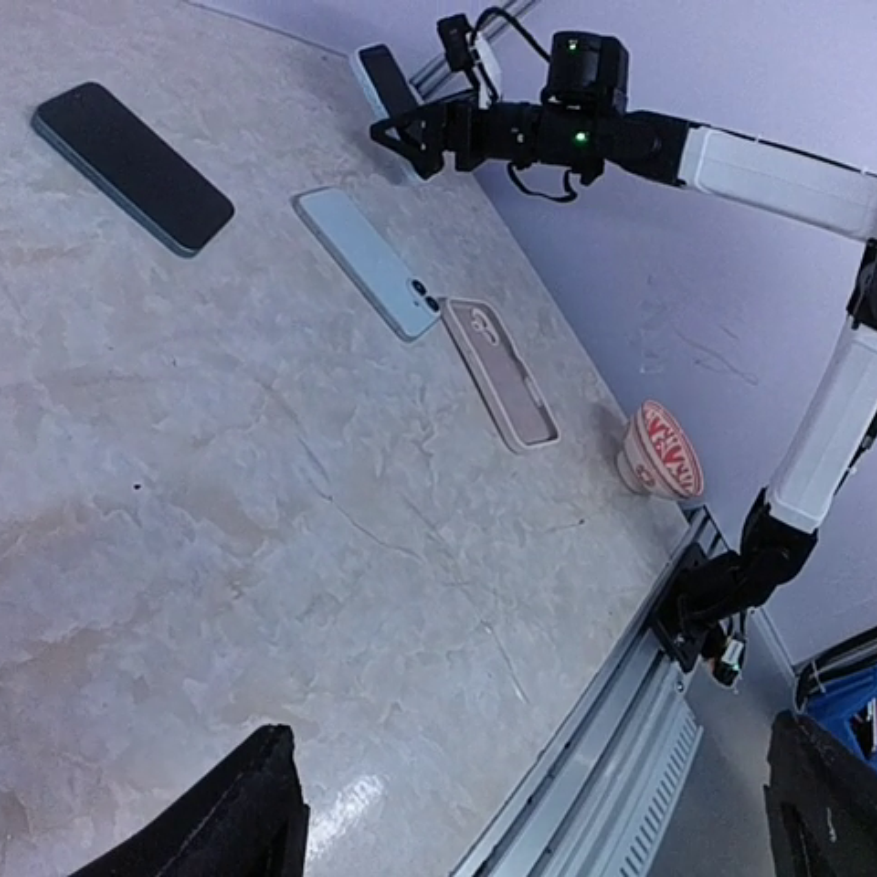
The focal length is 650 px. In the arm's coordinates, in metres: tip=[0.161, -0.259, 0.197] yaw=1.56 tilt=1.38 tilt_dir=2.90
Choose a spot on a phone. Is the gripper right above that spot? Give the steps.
Phone: pixel (83, 123)
Spot straight below the gripper: (147, 829)
Error right in the picture ≈ -0.208 m
Error up in the picture ≈ 0.319 m
Picture right, in the arm's axes = (cos(yaw), sin(yaw)) = (cos(1.56), sin(1.56)) = (0.011, 1.000)
Picture up, in the arm's axes = (-sin(yaw), cos(yaw)) = (-1.000, 0.011)
Move = error right × picture right + error up × picture up = -0.208 × (0.011, 1.000) + 0.319 × (-1.000, 0.011) = (-0.321, -0.204) m
New position = tip + move = (0.161, -0.259) + (-0.321, -0.204) = (-0.160, -0.463) m
Length of the move = √((-0.321)² + (-0.204)²) = 0.380 m
Lined up (within 0.02 m)? 0.380 ≥ 0.02, so no
